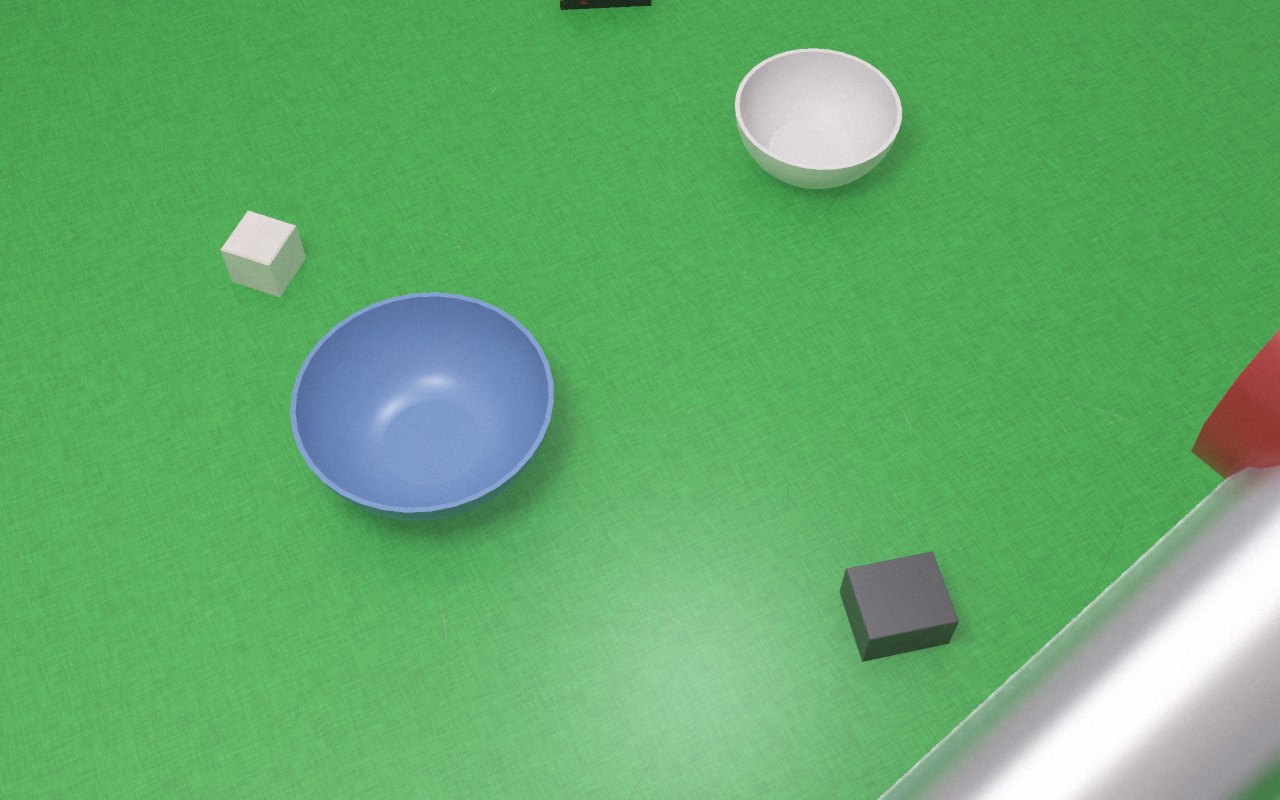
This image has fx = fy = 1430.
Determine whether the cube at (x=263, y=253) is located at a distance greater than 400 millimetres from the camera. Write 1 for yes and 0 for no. 1
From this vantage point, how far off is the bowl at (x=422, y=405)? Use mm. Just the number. 876
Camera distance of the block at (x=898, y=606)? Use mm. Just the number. 775
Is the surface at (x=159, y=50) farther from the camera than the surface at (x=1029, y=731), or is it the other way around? surface at (x=159, y=50)
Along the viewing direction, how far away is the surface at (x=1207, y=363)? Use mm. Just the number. 899
